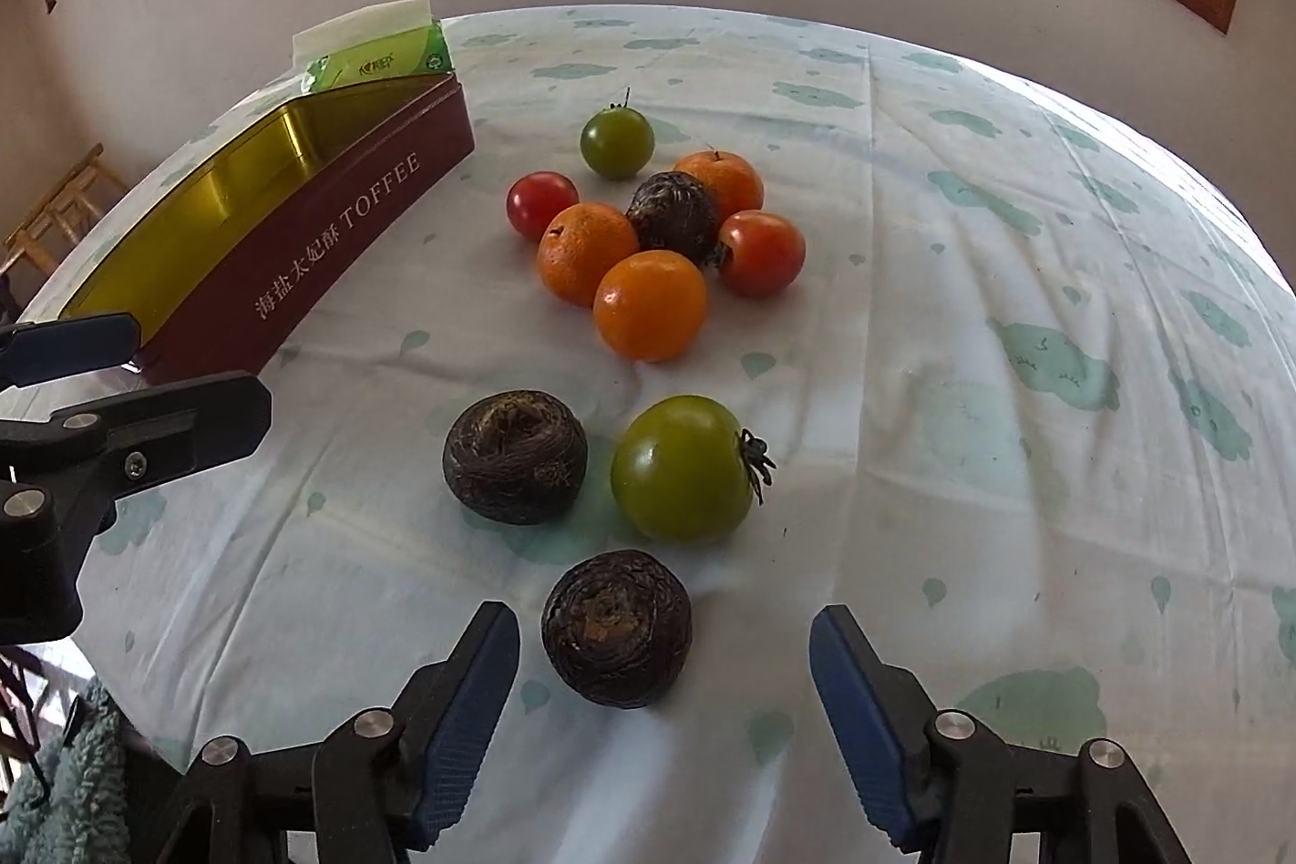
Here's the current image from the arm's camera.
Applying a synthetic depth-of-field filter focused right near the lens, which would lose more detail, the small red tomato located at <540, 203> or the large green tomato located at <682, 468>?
the small red tomato
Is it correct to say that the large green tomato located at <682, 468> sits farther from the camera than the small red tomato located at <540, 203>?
no
